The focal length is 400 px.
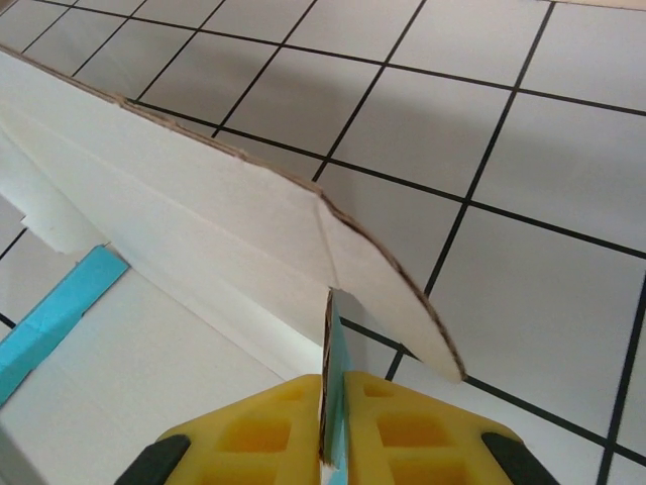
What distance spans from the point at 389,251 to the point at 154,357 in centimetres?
15.6

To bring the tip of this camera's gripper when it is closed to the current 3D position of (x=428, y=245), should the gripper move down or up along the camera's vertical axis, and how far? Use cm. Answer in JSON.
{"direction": "up", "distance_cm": 3.5}

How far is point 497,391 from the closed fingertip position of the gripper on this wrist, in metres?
0.138

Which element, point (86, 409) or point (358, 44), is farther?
point (358, 44)

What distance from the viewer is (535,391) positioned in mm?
192

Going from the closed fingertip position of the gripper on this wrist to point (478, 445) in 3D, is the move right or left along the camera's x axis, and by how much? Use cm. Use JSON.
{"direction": "right", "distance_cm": 2.1}

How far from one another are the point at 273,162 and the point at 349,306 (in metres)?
0.126

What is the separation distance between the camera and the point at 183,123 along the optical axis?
33.2 centimetres

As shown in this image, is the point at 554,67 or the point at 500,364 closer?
the point at 500,364

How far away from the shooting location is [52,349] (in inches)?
10.07

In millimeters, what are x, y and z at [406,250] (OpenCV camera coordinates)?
(50, 2, 240)

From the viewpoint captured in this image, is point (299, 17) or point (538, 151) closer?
point (538, 151)

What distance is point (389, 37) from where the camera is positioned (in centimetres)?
32.9

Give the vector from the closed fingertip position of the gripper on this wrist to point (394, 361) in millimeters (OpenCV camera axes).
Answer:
(36, 27, 119)

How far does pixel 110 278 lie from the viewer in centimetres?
26.2

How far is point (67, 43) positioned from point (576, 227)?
51.4cm

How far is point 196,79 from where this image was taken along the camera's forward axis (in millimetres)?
356

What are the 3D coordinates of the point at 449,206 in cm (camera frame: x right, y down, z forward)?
(7.9, -2.5, 24.7)

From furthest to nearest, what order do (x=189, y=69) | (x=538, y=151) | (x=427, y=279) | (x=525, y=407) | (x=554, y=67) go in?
(x=189, y=69), (x=554, y=67), (x=538, y=151), (x=427, y=279), (x=525, y=407)

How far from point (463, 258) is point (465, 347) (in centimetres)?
5.2

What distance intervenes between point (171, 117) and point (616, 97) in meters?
0.332

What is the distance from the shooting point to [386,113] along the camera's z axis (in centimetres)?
29.2

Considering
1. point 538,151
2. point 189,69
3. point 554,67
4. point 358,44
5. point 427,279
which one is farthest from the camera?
point 189,69

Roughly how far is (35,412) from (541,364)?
11.40 inches

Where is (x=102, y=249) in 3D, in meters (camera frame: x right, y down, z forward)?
(-0.139, 0.001, 0.250)

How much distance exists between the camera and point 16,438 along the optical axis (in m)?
0.234

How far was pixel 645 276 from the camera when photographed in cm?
20.6
